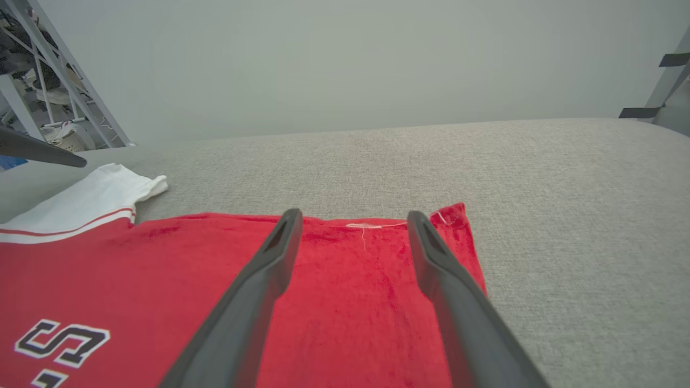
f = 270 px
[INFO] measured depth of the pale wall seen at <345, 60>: 41.9 centimetres
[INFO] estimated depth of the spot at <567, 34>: 35.6 centimetres
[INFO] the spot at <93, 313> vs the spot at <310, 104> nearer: The spot at <93, 313>
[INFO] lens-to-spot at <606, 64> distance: 37.5 centimetres
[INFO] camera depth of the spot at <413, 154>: 26.4 centimetres
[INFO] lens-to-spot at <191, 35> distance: 42.4 centimetres
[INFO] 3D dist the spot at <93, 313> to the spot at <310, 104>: 40.2 centimetres
